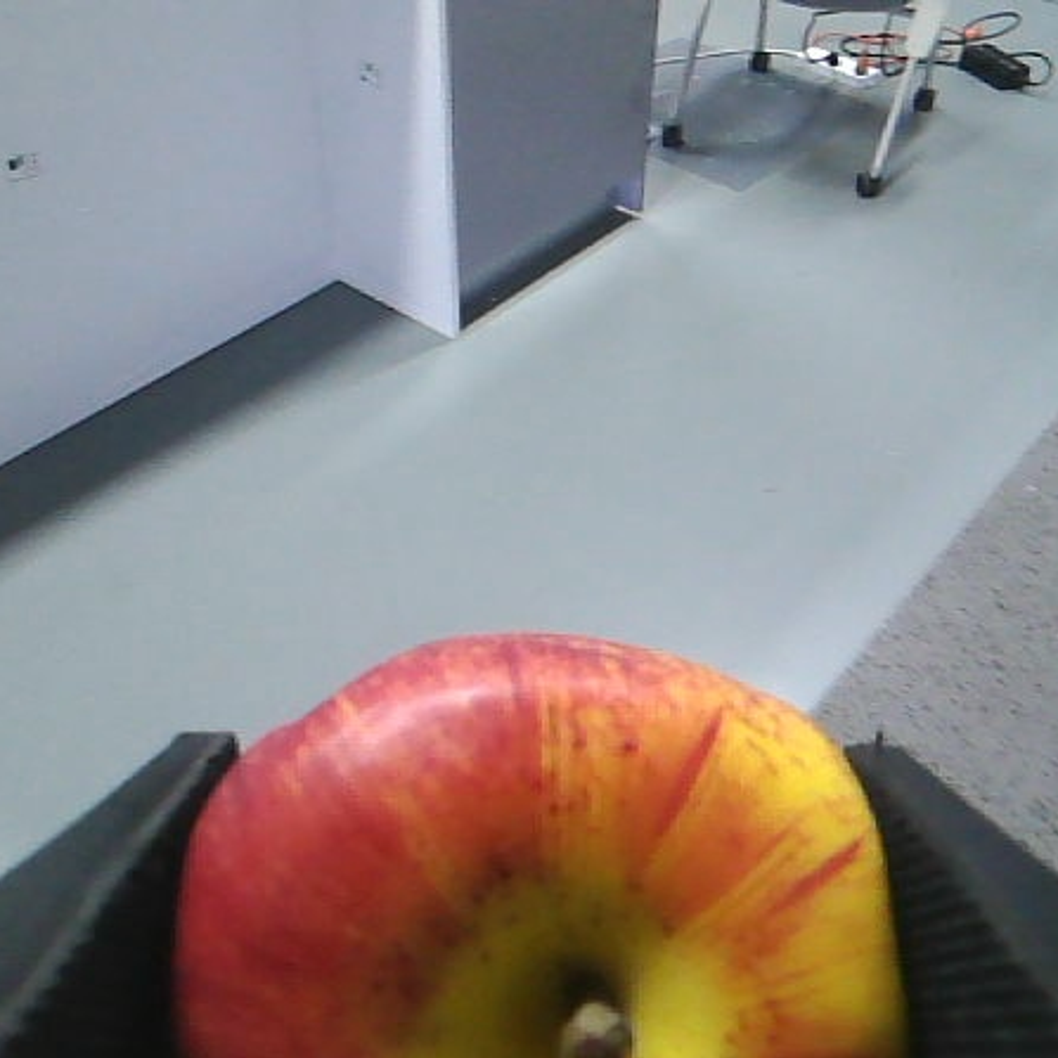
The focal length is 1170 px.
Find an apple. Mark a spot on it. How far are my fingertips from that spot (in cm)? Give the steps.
Where the fingertips would meet: pixel (544, 821), depth ≈ 12.0 cm
Apple: pixel (545, 886), depth ≈ 9.2 cm
Forward = object depth − fingertip depth = 9.2 − 12.0 = -2.8 cm
Right of the fingertips ≈ 0.0 cm
Down from the fingertips ≈ -0.2 cm
Straight-line distance = √(forward² + right² + down²) = √((-2.8)² + 0.0² + (-0.2)²) = 2.8 cm
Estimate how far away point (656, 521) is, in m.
1.84
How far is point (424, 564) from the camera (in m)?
1.76
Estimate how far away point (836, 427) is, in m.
2.02
